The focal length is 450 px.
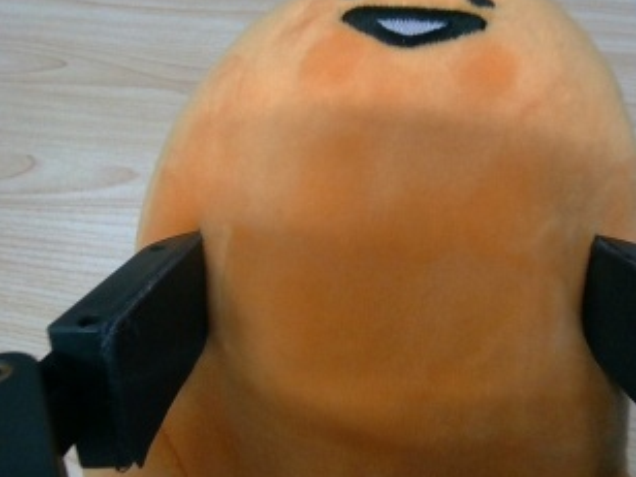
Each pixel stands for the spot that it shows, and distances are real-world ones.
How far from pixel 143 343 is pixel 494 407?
0.068 m

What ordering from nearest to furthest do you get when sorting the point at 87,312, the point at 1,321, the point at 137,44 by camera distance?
the point at 87,312 → the point at 1,321 → the point at 137,44

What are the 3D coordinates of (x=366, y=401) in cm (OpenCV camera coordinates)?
(1.0, 3.3, 9.1)

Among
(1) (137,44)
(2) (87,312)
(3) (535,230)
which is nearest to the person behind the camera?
(2) (87,312)

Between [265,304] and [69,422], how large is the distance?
0.132 feet

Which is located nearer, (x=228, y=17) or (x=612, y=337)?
(x=612, y=337)

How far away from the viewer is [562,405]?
89 millimetres

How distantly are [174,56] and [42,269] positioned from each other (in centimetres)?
12.4

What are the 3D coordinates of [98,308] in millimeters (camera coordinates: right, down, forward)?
(-31, 10, 65)

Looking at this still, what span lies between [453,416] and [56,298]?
0.518 ft

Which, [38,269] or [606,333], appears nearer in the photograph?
[606,333]

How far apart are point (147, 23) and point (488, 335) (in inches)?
9.84

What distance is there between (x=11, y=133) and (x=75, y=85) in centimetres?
3.8

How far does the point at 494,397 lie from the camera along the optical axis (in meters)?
0.089

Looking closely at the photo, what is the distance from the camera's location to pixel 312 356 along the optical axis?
92mm

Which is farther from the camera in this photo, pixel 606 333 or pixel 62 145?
pixel 62 145

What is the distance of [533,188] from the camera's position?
88 mm

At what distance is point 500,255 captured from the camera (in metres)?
0.088

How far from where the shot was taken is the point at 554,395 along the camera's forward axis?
0.088m

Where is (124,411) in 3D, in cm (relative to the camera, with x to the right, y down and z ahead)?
(-2.6, 2.4, 6.4)

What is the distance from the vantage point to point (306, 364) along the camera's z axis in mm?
93

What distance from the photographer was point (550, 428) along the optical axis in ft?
0.292

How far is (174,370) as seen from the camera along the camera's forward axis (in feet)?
0.264
